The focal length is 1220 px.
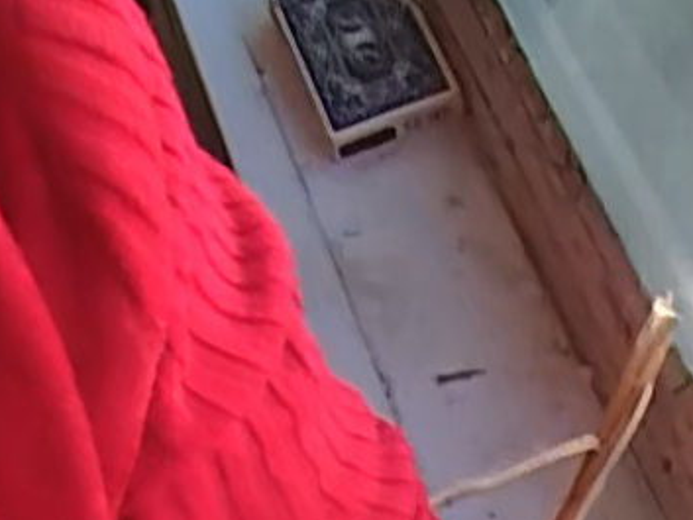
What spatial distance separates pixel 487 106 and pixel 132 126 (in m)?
0.29

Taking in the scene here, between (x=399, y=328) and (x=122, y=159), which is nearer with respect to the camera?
(x=122, y=159)

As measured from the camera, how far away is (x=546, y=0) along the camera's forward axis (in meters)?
0.45

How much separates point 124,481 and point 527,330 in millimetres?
264

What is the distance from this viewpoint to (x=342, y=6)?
51.4cm

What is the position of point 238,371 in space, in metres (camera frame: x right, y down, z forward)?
(-0.022, 0.022, 0.246)

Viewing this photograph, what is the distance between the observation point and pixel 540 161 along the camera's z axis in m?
0.44

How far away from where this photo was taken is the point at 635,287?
386 mm

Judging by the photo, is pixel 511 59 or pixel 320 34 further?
pixel 320 34

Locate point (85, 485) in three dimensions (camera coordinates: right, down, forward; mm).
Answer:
(-47, 40, 219)

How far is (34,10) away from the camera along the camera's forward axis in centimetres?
19.4

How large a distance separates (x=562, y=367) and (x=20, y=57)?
1.006 feet

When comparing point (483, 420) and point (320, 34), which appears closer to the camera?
point (483, 420)

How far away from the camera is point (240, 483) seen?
0.26 metres

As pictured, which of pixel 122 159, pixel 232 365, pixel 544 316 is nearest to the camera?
pixel 122 159

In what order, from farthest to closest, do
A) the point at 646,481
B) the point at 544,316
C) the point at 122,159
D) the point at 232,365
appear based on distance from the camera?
the point at 544,316, the point at 646,481, the point at 232,365, the point at 122,159

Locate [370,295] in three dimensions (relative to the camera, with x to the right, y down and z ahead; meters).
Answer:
(0.009, 0.014, 0.480)

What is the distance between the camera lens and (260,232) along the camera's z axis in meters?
0.28

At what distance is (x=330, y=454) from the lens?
0.945ft

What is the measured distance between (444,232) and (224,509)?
0.839 feet

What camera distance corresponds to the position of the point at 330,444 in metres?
0.29

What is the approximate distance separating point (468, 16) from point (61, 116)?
0.30 metres
